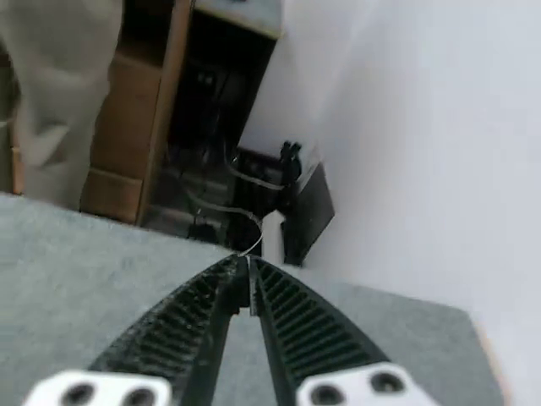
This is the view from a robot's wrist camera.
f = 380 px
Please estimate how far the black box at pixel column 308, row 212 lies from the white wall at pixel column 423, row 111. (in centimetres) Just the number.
51.9
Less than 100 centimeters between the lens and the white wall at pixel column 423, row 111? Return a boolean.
True
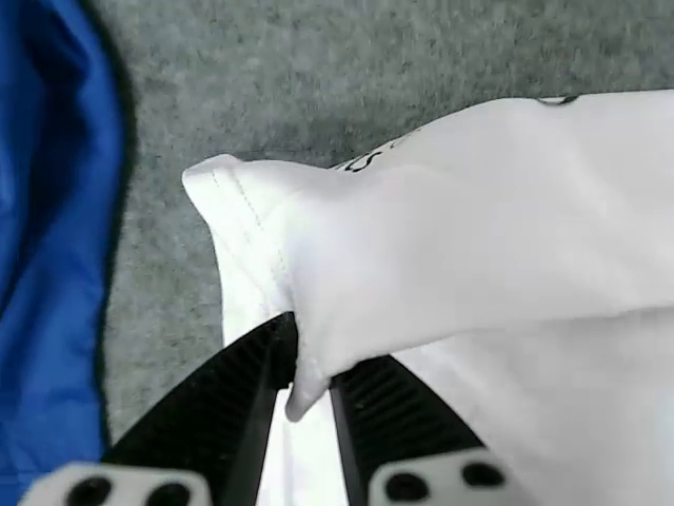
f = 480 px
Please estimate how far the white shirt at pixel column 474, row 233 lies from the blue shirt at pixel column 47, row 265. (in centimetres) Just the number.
18.1
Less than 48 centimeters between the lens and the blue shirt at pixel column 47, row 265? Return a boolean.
True
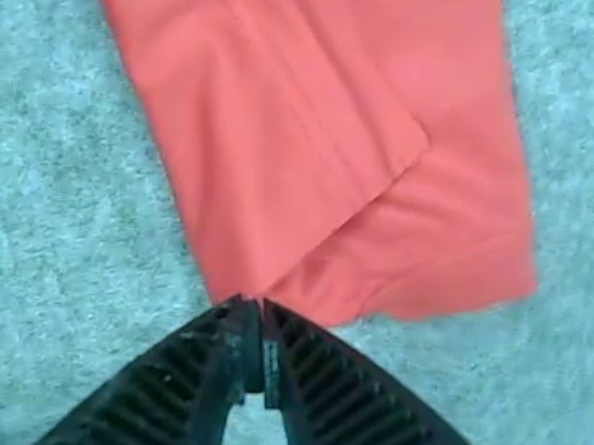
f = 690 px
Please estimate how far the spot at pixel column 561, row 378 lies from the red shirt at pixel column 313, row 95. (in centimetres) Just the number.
16.6
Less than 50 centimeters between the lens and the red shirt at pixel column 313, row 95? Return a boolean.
True
